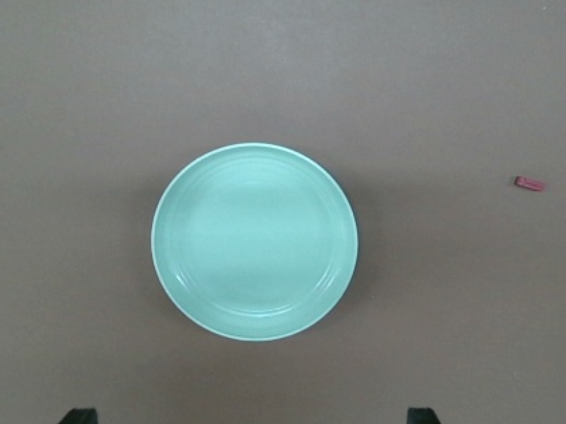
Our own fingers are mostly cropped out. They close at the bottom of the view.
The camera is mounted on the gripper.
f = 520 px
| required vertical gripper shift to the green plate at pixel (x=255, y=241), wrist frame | 12 millimeters up |
